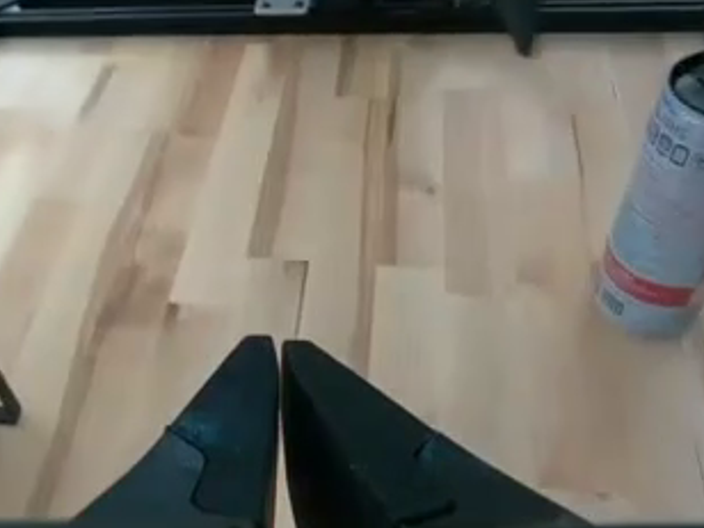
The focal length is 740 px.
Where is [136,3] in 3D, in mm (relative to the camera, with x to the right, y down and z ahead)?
(-217, -265, 717)

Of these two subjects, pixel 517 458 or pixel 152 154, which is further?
pixel 152 154

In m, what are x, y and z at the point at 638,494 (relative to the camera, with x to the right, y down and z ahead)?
(0.138, 0.113, 0.400)

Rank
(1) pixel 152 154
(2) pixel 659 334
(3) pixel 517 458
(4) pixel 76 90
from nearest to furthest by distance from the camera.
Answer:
(3) pixel 517 458, (2) pixel 659 334, (1) pixel 152 154, (4) pixel 76 90

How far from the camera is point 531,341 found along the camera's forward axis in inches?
18.13

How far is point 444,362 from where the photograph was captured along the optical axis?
45.0 cm

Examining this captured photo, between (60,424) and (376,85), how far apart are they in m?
0.378

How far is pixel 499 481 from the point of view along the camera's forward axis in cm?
6.8

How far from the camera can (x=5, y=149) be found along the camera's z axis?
22.90 inches

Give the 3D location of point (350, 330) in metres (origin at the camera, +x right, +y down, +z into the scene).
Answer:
(-0.002, 0.040, 0.464)

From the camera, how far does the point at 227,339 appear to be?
1.499 feet

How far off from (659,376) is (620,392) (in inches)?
0.99

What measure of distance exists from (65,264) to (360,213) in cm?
21.1

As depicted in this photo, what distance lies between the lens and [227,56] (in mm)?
667

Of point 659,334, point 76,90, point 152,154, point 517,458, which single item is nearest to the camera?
point 517,458

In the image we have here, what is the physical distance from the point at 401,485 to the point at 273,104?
1.896ft

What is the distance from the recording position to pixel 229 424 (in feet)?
0.245

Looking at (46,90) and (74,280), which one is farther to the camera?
(46,90)

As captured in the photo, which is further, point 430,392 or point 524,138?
point 524,138

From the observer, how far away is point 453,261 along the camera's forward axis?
0.501 metres

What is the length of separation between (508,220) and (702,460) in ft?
0.608

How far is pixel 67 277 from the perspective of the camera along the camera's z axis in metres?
0.488

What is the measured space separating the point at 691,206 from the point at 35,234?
0.412 meters
